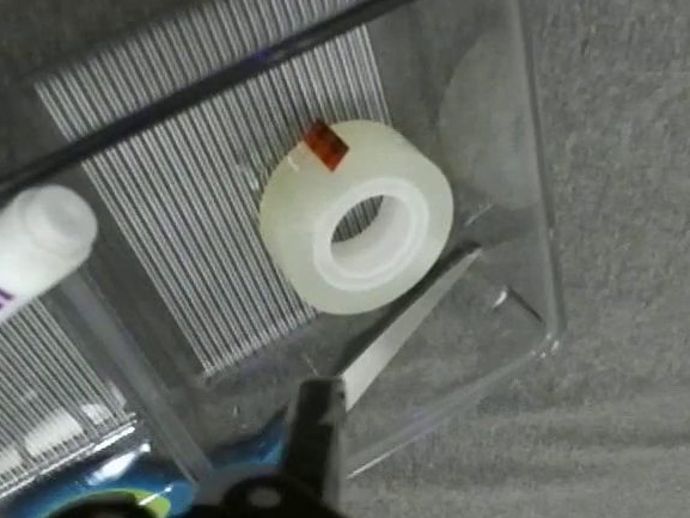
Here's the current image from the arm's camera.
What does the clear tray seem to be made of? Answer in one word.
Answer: Plastic
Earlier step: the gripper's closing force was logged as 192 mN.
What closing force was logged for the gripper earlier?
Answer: The logged closing force was 192 mN.
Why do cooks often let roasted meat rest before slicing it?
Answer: Resting helps the meat hold on to its juices when it is cut.
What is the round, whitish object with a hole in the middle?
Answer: A roll of tape
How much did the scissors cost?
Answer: Can't tell from the photo.
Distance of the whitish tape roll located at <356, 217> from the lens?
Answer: approx. 26.8 cm
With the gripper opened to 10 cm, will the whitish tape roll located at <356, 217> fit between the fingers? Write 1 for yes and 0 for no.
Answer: 1
